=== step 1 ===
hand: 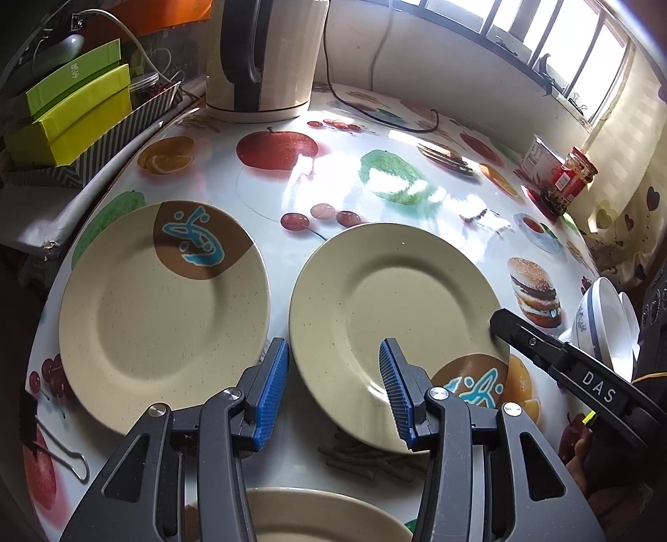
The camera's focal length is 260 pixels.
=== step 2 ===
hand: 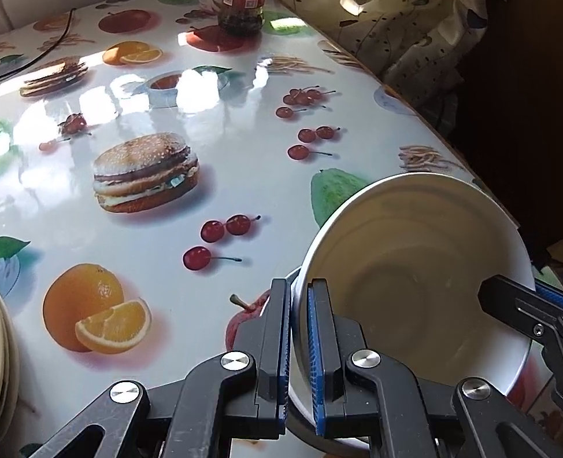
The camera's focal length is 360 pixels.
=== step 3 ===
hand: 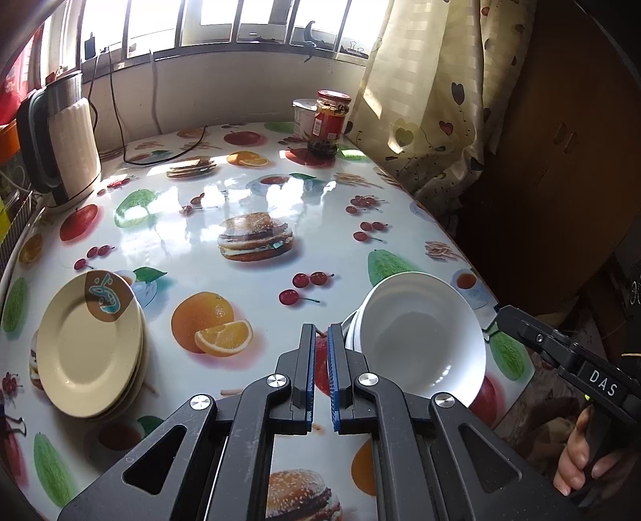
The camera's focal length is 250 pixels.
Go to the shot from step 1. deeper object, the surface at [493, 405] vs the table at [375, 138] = table at [375, 138]
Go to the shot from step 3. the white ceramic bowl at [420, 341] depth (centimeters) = 16.5
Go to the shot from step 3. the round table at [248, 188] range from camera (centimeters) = 35.4
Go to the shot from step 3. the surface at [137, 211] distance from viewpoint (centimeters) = 27.9
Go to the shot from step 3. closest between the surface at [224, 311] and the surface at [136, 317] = surface at [136, 317]
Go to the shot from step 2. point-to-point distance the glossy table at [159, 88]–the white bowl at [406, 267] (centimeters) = 31.3
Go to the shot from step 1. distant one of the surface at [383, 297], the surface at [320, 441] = surface at [383, 297]
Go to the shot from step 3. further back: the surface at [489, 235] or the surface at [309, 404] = surface at [489, 235]
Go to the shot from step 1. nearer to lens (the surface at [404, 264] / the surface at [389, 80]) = surface at [404, 264]
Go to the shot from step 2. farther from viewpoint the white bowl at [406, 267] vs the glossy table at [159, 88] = glossy table
